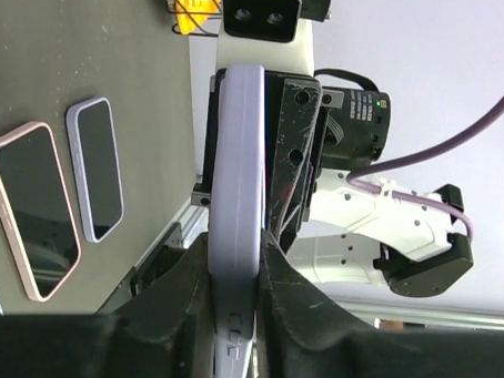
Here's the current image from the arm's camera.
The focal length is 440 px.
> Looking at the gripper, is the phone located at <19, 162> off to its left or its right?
Confirmed: left.
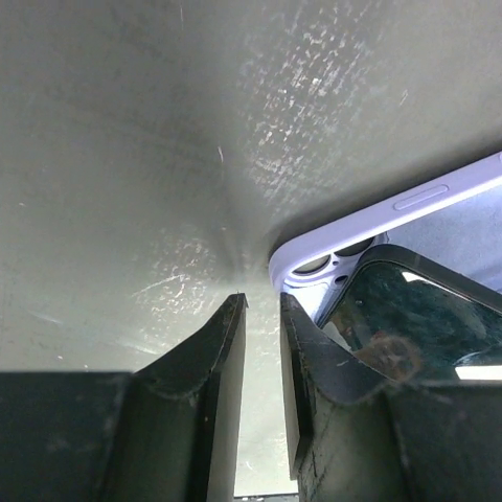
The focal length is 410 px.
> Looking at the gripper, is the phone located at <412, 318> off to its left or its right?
Confirmed: right.
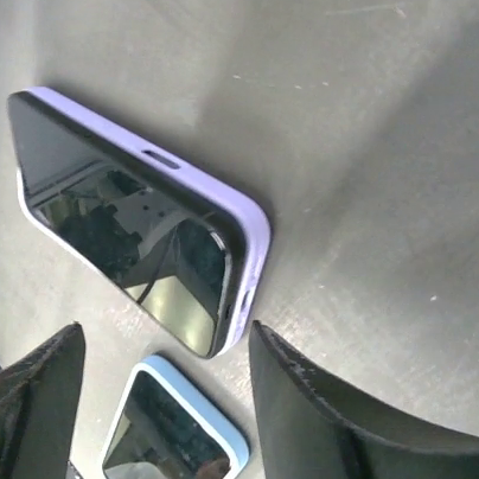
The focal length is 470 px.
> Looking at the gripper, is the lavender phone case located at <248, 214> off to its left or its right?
Confirmed: right.
